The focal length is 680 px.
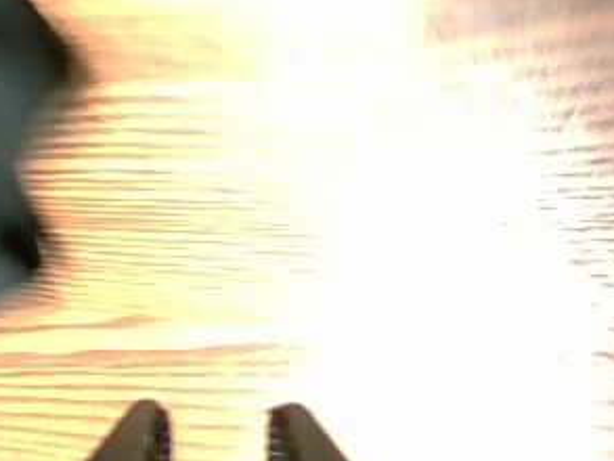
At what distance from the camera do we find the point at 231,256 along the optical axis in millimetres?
177

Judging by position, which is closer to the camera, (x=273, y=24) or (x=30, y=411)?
(x=273, y=24)

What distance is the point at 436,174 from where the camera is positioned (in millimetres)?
147

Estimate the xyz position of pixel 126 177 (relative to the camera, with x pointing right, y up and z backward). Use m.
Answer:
(-0.047, 0.014, -0.171)

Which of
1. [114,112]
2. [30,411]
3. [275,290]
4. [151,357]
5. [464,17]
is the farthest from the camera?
[30,411]

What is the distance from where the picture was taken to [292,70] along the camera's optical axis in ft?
0.462

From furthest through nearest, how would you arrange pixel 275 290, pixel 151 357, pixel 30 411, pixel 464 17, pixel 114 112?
pixel 30 411 > pixel 151 357 > pixel 275 290 > pixel 114 112 > pixel 464 17

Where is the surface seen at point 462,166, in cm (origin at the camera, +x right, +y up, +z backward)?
(3.1, 1.3, -14.4)

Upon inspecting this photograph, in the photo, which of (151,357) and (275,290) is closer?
(275,290)

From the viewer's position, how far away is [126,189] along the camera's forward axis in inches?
6.83

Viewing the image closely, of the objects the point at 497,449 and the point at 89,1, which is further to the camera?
the point at 497,449

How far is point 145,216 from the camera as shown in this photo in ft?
0.581

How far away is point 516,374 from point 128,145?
0.360ft

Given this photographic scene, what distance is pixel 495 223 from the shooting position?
0.150 m

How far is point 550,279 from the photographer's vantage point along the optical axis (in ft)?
0.510

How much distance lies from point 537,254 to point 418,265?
1.00 inches

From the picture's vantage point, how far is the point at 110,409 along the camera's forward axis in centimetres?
23.8

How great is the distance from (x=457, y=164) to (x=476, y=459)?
94mm

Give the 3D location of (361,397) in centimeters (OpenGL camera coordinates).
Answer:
(1.4, -4.6, -19.6)

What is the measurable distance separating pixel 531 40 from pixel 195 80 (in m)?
0.069

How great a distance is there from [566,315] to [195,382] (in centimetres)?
11.1

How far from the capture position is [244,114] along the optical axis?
0.150m

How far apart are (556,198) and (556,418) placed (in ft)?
0.213
